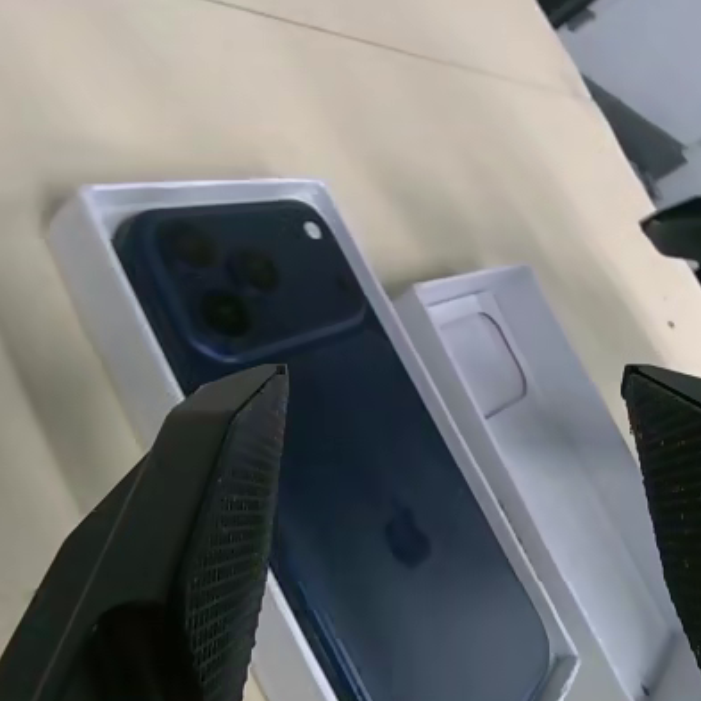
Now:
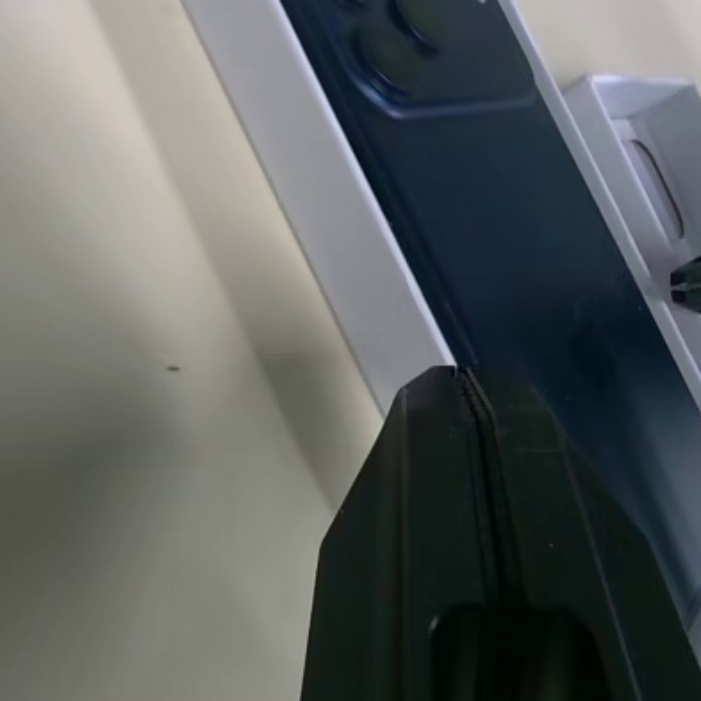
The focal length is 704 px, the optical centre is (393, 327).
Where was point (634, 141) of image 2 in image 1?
[480, 314]
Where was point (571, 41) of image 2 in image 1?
[423, 230]
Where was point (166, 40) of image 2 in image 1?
[44, 310]
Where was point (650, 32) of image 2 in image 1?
[504, 204]
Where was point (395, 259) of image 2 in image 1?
hidden
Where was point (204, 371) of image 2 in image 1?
hidden
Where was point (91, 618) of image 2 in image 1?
out of view
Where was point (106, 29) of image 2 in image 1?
out of view
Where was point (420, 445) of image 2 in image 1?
on the gripper
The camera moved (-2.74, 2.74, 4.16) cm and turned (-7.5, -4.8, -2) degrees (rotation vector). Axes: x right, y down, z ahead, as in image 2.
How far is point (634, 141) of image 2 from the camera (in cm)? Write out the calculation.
Match in image 1: (480, 314)
Lens distortion: small
Without the rotation = (480, 314) rotated by (7.5, 4.8, 2) degrees = (544, 224)
Parallax in x = 544 − 634 = -90 px
Pixels from centre = 544 − 393 = 151 px
Depth = (focal length × move right − pixels from centre × move ahead) / parallax = (704 × (-2.74) − 151 × 4.16) / (-90) = (-1928.96 − 628.16) / (-90) = -2557.12 / (-90) = 28.4 cm
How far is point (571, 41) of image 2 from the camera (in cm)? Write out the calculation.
Match in image 1: (423, 230)
Lens distortion: small
Without the rotation = (423, 230) rotated by (7.5, 4.8, 2) degrees = (489, 135)
Parallax in y = 135 − 41 = 94 px
Pixels from centre = 135 − 327 = -192 px
Depth = (focal length × move down − pixels from centre × move ahead) / parallax = (704 × 2.74 − (-192) × 4.16) / 94 = (1928.96 − (-798.72)) / 94 = 2727.68 / 94 = 29.0 cm
